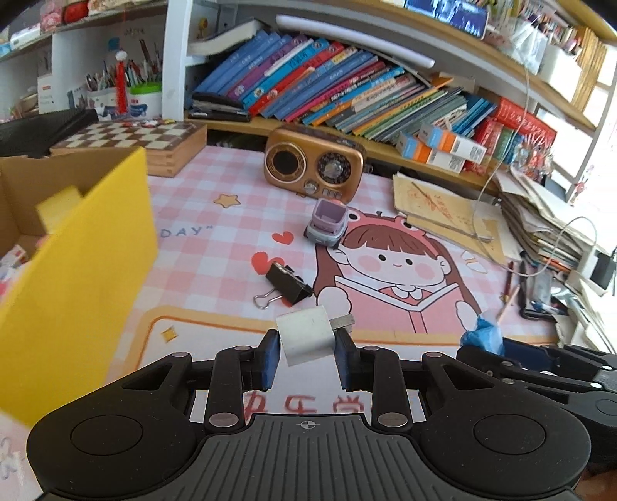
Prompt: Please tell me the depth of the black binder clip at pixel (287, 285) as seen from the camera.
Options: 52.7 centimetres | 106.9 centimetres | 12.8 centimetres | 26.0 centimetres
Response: 26.0 centimetres

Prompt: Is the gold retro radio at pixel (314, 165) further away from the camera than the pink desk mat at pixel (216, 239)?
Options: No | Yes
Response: Yes

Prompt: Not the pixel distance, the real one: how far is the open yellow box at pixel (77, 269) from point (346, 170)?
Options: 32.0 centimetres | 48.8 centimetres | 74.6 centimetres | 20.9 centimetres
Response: 32.0 centimetres

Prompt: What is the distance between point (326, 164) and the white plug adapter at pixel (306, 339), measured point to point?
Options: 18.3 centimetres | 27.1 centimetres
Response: 27.1 centimetres

